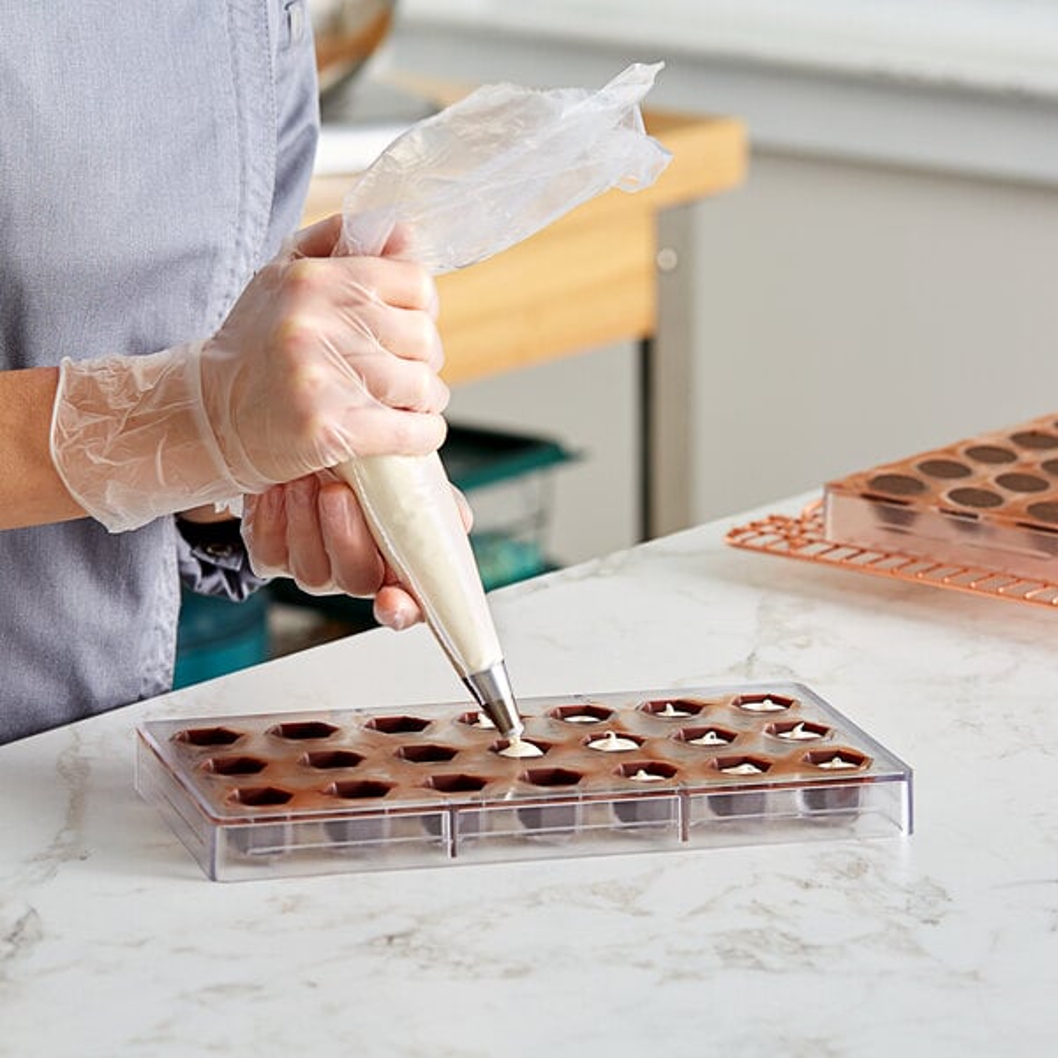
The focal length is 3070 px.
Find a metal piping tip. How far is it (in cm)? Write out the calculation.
Pixel: (496, 699)
Endpoints: (482, 672), (515, 737)
Size in pixels = sqrt((515 - 482)^2 + (737 - 672)^2) = 73 px
Physical size: about 2.8 cm
Distance = focal length * physical size / size in pixels = 3070 * 2.8 / 73 = 117.8 cm
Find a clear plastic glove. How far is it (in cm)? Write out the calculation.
Pixel: (260, 390)
Endpoints: (59, 471), (432, 316)
Size in pixels = sqrt((432 - 59)^2 + (471 - 316)^2) = 404 px
Physical size: about 15.7 cm
Distance = focal length * physical size / size in pixels = 3070 * 15.7 / 404 = 119.3 cm
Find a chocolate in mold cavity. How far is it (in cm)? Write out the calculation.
Pixel: (302, 730)
Endpoints: (267, 732), (337, 729)
Size in pixels = sqrt((337 - 267)^2 + (732 - 729)^2) = 70 px
Physical size: about 2.7 cm
Distance = focal length * physical size / size in pixels = 3070 * 2.7 / 70 = 118.4 cm
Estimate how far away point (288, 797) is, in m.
1.12
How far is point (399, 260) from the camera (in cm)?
119.3
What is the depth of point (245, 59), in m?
1.41
